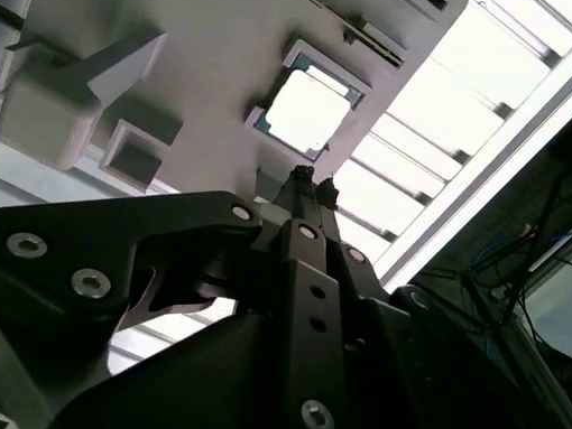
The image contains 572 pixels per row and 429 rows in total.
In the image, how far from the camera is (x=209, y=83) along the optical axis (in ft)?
0.942

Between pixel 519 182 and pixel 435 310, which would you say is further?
pixel 519 182

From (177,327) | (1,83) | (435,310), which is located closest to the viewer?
(435,310)

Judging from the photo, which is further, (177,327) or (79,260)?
(177,327)

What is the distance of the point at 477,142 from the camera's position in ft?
1.041

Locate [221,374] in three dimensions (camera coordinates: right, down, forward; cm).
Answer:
(-1.0, 2.6, 7.1)

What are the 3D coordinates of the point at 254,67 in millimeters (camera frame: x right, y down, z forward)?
(-20, -92, 283)

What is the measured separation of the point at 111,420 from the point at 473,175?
0.322m

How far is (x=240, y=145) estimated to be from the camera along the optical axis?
30.8 centimetres

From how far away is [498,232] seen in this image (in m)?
1.343

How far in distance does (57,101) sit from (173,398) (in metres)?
0.126

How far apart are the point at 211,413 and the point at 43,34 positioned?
286 mm

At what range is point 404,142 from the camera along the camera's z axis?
12.48 inches

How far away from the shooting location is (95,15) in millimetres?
266

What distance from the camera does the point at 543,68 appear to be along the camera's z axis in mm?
293

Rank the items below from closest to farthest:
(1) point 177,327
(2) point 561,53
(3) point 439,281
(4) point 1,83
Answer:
(4) point 1,83 → (2) point 561,53 → (1) point 177,327 → (3) point 439,281

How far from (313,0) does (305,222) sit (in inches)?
7.27

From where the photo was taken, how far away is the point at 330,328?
3.29 inches

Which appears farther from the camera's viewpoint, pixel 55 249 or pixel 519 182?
pixel 519 182

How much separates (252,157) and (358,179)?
0.261ft

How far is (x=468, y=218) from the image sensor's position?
0.347 meters

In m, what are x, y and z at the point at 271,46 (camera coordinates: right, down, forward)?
(-0.009, -0.103, 0.276)

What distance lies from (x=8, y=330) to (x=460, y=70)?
29.4 centimetres
